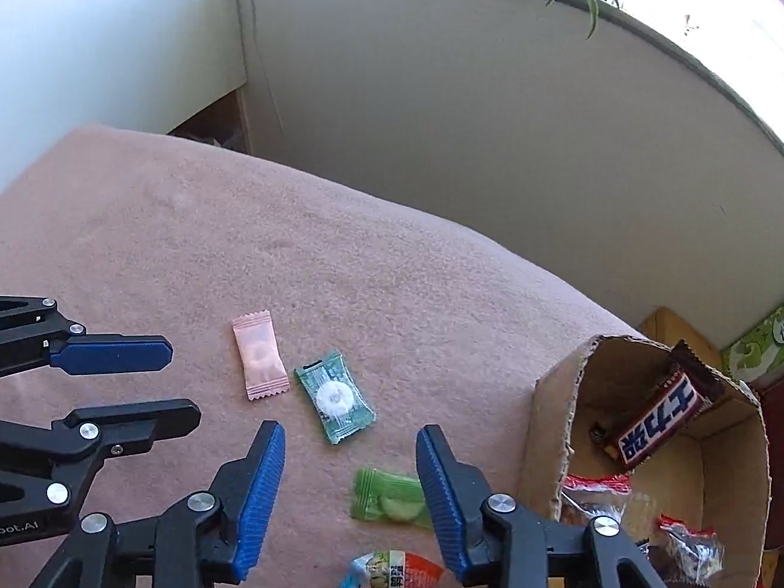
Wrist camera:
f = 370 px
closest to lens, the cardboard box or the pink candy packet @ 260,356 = cardboard box
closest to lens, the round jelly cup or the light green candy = round jelly cup
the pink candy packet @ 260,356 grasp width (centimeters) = 2.1
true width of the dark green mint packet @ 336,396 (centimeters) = 2.3
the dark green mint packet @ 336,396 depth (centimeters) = 17.8
